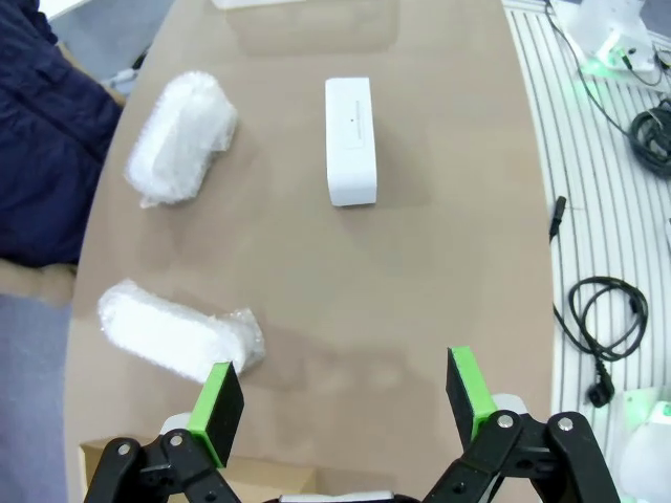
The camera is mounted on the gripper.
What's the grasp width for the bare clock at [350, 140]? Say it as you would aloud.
two inches
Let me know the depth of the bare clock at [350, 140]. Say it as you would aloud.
fourteen inches
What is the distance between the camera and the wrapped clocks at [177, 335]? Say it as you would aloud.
thirteen inches
